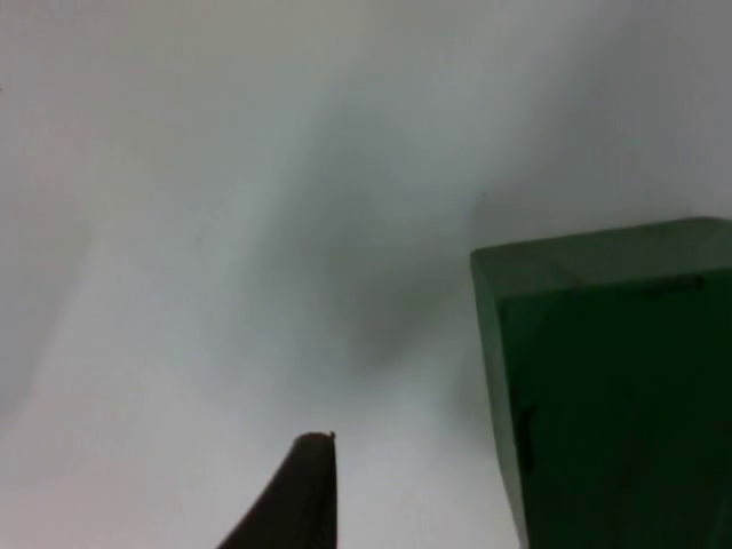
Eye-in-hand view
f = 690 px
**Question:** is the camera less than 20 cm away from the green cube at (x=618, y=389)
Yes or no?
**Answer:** Yes

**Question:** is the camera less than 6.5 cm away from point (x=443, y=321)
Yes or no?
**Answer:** No

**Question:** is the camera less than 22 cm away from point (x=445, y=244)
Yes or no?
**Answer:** Yes

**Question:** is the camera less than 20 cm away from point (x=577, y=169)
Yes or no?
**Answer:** Yes

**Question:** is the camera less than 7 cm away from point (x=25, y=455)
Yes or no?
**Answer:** No

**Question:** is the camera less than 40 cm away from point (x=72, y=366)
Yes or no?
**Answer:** Yes

